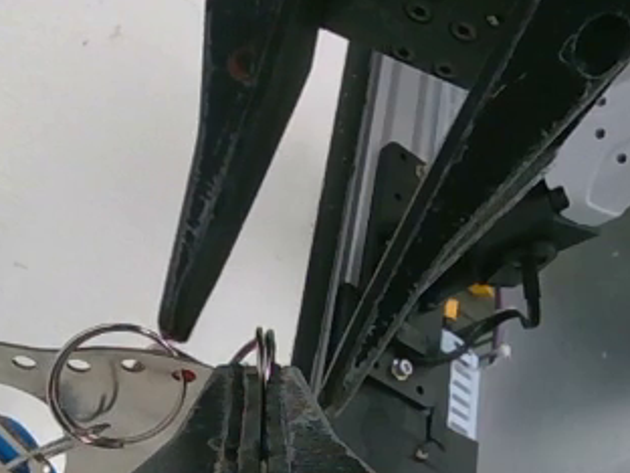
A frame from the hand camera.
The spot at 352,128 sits 65.3 centimetres from the camera.
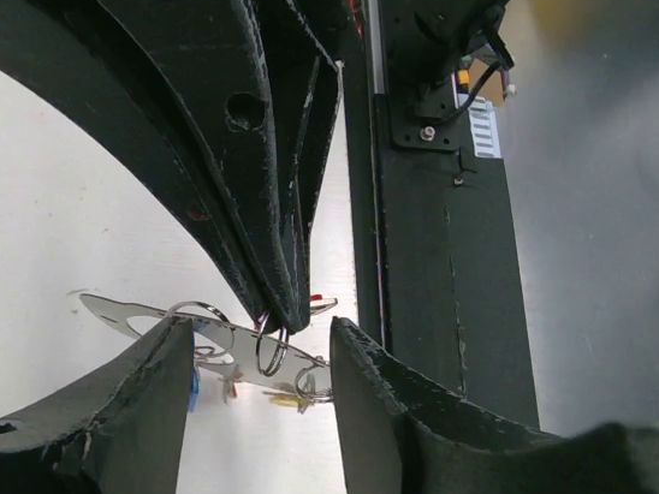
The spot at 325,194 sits 47.9 centimetres from the camera.
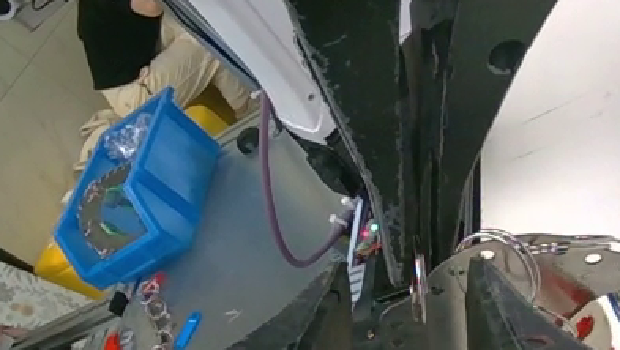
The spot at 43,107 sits 295.2 centimetres from the camera.
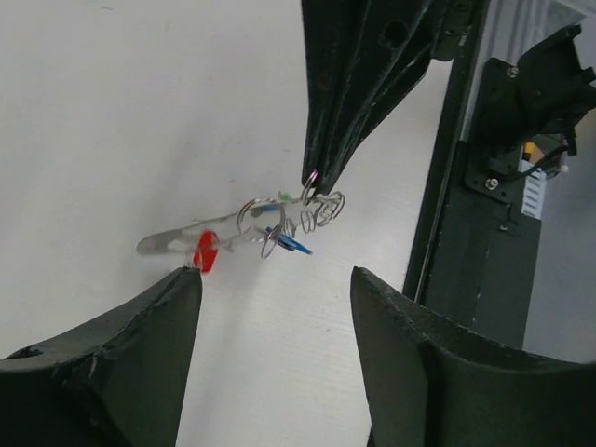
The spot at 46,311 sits 36.0 centimetres from the camera.
